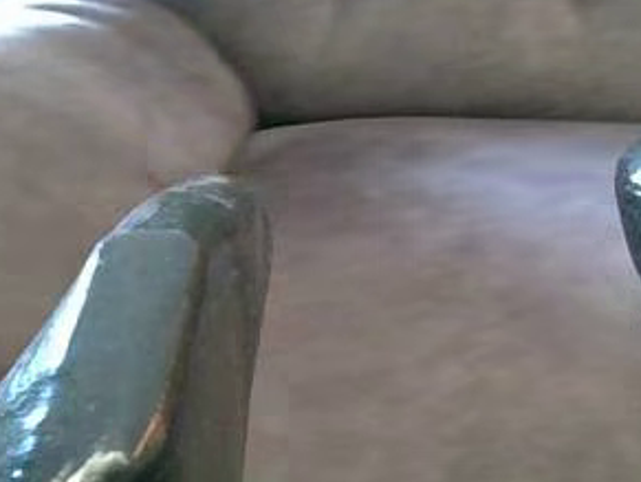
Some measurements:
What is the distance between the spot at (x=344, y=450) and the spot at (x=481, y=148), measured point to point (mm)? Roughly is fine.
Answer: 356 mm
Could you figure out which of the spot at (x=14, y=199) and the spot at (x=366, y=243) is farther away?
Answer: The spot at (x=366, y=243)
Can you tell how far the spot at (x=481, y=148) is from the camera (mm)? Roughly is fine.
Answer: 728 mm
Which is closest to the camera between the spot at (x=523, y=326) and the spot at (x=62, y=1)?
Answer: The spot at (x=523, y=326)
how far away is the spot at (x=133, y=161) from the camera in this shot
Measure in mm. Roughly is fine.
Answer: 582 mm
